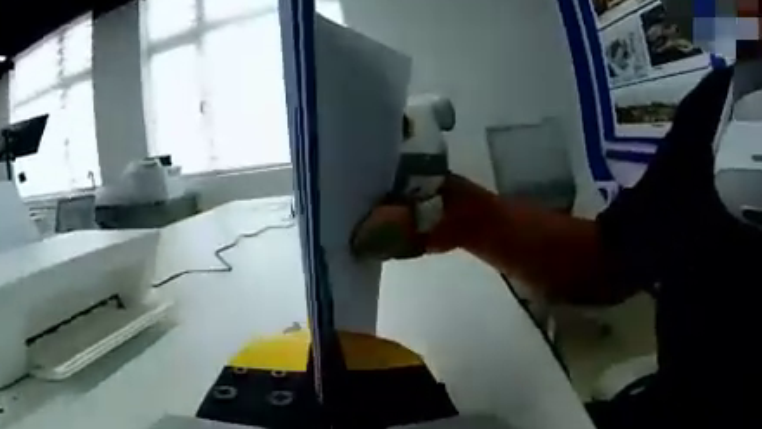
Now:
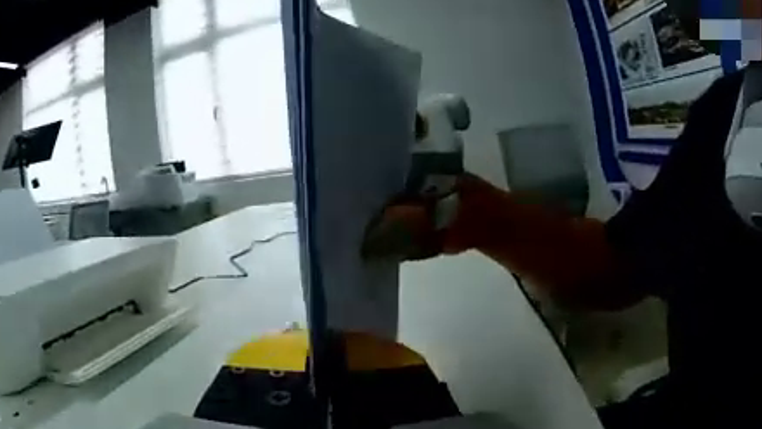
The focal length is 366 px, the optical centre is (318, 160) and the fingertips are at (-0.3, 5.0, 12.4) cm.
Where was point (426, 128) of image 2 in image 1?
[413, 129]
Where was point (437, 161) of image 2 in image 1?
[424, 162]
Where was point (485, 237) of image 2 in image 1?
[471, 237]
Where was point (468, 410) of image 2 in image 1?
[465, 411]
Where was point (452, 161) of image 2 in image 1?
[438, 163]
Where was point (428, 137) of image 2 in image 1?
[414, 138]
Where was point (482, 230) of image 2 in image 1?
[467, 231]
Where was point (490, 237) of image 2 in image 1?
[476, 237]
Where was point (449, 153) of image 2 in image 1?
[435, 154]
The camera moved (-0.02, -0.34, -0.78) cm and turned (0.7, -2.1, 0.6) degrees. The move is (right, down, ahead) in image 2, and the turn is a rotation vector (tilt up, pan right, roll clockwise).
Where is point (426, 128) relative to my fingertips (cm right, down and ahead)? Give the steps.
Match in image 1: (413, 129)
Lens distortion: small
Without the rotation = (413, 129) rotated by (-0.7, 2.1, -0.6) degrees = (427, 132)
Shift in y = 132 - 128 = 4 px, too small to triangulate
Depth by eye: about 29.0 cm
Right of the camera: about 8.9 cm
Down from the camera: about -2.6 cm
From the fingertips = (right, down, depth) - fingertips = (8.9, -2.6, 29.0) - (-0.3, 5.0, 12.4) = (9.2, -7.6, 16.6) cm
Between the fingers? no
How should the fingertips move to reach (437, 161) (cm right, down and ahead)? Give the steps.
Match in image 1: (424, 162)
Lens distortion: small
Without the rotation = (424, 162) rotated by (-0.7, 2.1, -0.6) degrees = (439, 165)
Shift in y = 165 - 161 = 4 px, too small to triangulate
Depth by eye: about 28.8 cm
Right of the camera: about 9.7 cm
Down from the camera: about 0.1 cm
From the fingertips = (right, down, depth) - fingertips = (9.7, 0.1, 28.8) - (-0.3, 5.0, 12.4) = (10.0, -4.9, 16.4) cm
Between the fingers? no
